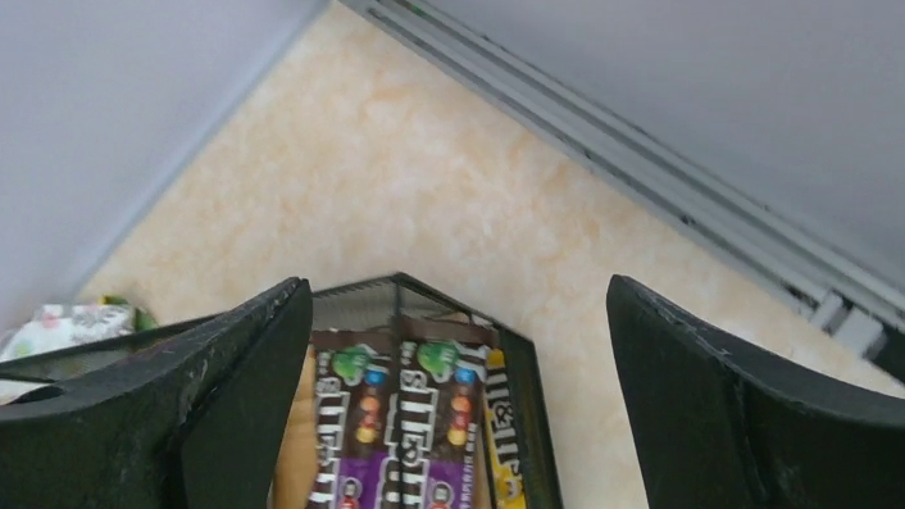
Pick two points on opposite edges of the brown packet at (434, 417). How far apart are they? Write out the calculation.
True size ≈ 4.7 cm
Endpoints: (390, 414), (478, 420)
Size in the image = sqrt((478 - 390)^2 + (420 - 414)^2) = 88 px
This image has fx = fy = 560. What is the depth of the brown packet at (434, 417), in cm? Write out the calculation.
Distance from the camera = focal length * true size / size in the image = 560 * 4.7 / 88 = 29.9 cm
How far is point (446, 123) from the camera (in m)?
0.570
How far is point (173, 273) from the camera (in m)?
0.628
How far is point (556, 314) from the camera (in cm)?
46.9
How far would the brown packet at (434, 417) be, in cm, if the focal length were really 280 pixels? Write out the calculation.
Distance from the camera = focal length * true size / size in the image = 280 * 4.7 / 88 = 15.0 cm
